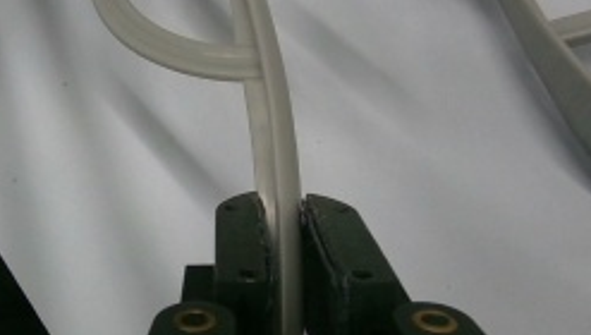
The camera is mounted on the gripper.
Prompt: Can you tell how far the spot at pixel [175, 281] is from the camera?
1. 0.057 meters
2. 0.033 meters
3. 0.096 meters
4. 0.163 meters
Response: 4.

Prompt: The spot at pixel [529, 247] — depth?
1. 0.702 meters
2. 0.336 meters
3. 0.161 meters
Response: 3.

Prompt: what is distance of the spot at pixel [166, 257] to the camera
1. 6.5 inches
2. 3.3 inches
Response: 1.

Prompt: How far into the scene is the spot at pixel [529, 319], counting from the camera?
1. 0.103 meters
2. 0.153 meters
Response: 2.

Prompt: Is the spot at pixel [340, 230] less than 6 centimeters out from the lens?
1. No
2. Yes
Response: 1.

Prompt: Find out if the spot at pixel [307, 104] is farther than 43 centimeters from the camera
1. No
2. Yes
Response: 1.

